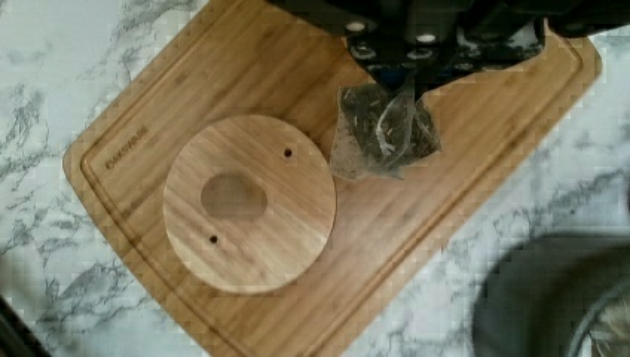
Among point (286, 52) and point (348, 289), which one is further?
point (286, 52)

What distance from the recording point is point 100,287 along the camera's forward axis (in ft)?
1.367

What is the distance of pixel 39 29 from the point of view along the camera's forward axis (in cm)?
45.5

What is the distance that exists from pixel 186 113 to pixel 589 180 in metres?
0.354

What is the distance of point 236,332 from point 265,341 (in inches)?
0.98

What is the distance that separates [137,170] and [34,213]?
0.377 feet

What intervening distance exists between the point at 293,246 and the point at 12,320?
0.697 ft

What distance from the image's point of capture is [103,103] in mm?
439

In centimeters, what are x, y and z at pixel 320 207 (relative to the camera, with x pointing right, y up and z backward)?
(-0.1, -2.7, -36.6)

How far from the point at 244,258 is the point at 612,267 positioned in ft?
0.820

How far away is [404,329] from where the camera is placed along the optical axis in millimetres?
387

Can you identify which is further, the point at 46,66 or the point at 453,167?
the point at 46,66

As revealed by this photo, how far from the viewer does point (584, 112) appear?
39.5 cm

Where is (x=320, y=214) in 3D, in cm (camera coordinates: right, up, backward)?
(-0.1, -3.3, -36.5)

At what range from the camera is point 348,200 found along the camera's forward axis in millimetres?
388

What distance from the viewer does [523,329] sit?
0.929ft

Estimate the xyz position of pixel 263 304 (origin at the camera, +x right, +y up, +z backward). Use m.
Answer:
(-0.049, -0.109, -0.385)

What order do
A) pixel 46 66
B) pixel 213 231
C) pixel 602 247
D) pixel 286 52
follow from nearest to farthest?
pixel 602 247 → pixel 213 231 → pixel 286 52 → pixel 46 66

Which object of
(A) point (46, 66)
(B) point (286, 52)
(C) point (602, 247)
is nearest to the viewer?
(C) point (602, 247)

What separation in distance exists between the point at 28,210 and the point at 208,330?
0.209 m

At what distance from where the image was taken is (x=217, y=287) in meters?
0.364

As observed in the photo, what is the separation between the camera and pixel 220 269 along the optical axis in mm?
365

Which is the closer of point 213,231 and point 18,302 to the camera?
point 213,231
